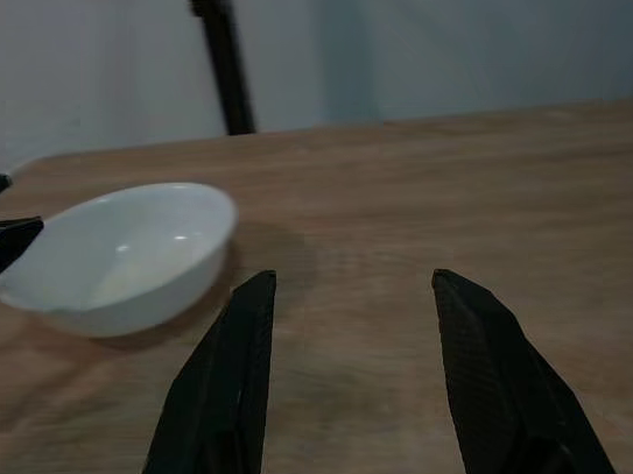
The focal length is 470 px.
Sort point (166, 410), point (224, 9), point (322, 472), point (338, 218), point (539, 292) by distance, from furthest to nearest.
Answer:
point (224, 9), point (338, 218), point (539, 292), point (322, 472), point (166, 410)

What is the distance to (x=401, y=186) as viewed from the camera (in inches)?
14.95

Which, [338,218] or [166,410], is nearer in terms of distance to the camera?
[166,410]

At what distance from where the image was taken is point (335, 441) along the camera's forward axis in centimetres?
18.6

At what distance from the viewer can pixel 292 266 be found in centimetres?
30.0

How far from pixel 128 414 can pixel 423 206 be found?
234 millimetres

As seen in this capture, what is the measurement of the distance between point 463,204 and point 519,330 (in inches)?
10.66

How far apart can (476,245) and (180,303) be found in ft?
0.593

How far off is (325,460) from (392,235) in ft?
0.552

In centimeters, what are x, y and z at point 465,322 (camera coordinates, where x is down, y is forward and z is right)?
(1.5, 8.7, 2.7)

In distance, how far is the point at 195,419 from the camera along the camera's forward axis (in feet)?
0.215

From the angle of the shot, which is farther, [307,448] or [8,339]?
[8,339]

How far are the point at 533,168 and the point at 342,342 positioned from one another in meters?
0.237

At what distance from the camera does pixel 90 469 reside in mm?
193

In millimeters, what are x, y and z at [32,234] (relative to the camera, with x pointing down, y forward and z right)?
(-1, 203, -125)

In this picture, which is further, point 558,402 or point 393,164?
point 393,164

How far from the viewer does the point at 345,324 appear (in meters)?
0.245

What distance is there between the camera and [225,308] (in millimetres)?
87

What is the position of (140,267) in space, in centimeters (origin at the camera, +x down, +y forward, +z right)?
(2.1, 32.5, -12.2)

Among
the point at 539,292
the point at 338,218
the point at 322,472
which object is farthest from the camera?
the point at 338,218

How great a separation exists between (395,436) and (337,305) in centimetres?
8.7

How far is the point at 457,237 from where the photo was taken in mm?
304

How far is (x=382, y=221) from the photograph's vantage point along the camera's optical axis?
1.100 feet
